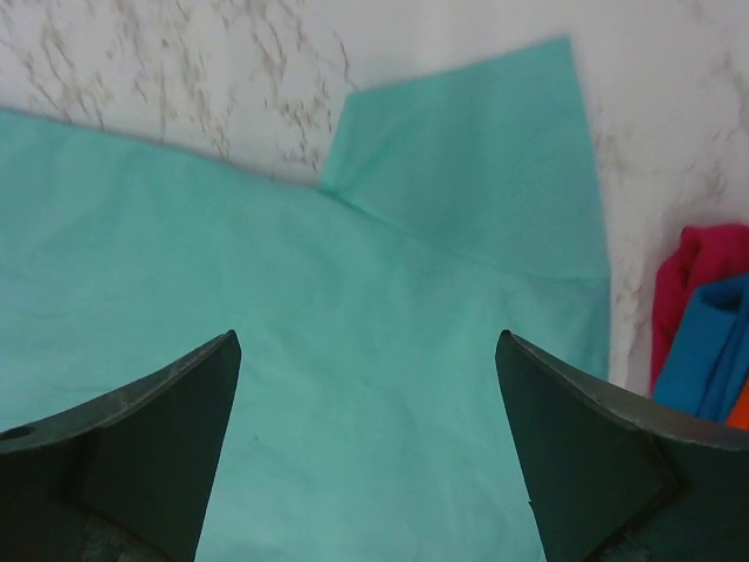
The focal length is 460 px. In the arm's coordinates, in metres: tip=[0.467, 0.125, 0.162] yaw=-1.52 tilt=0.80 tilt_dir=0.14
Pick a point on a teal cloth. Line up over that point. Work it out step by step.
Teal cloth: pixel (368, 289)
Where the gripper would land: (388, 300)
Gap right in the image ≈ -0.013 m
Gap up in the image ≈ 0.007 m
Image right, in the arm's axes = (cos(yaw), sin(yaw)) = (cos(-1.52), sin(-1.52)) = (0.051, -0.999)
Image up, in the arm's axes = (-sin(yaw), cos(yaw)) = (0.999, 0.051)
Move = gap right · image right + gap up · image up = -0.013 · (0.051, -0.999) + 0.007 · (0.999, 0.051) = (0.006, 0.013) m
Target = tip + move = (0.467, 0.125) + (0.006, 0.013) = (0.473, 0.138) m
Distance to move = √(0.006² + 0.013²) = 0.014 m
Lined up to begin with (within 0.02 m)? 0.014 < 0.02, so yes
